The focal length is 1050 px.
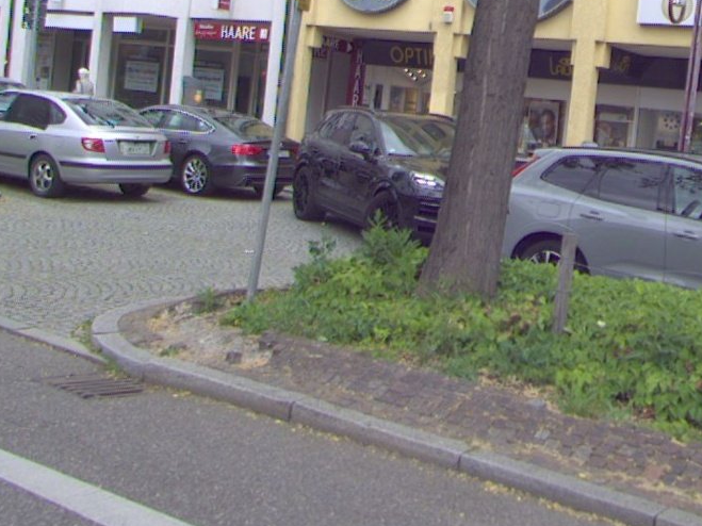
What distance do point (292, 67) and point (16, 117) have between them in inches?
333

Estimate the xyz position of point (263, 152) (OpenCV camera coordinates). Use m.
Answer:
(-1.35, -1.72, 17.37)

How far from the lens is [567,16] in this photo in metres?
19.1

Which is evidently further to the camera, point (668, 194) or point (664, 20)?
point (664, 20)

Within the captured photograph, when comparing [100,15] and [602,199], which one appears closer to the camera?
[602,199]

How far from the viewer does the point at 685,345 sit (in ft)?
19.3

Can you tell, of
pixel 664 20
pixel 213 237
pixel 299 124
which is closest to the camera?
pixel 213 237

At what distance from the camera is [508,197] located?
24.2 ft

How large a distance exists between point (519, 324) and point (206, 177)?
38.2 ft

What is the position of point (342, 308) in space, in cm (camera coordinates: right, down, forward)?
(-4, 28, 710)

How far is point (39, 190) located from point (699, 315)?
11.4 m

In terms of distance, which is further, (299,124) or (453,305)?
(299,124)

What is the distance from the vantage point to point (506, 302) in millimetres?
7139

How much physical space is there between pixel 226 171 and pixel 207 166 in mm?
418

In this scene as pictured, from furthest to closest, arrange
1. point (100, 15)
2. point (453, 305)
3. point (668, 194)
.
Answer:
point (100, 15), point (668, 194), point (453, 305)

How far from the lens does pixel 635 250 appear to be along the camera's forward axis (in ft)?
30.9

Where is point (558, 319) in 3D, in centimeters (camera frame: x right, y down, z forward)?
(128, 34, 638)

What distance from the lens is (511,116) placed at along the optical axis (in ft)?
23.7

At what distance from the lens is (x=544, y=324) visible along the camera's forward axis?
20.9 feet

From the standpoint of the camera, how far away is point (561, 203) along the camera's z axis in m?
9.92

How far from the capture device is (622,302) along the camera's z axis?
6788mm

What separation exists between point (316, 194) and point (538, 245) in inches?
221

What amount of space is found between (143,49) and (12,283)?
2561cm
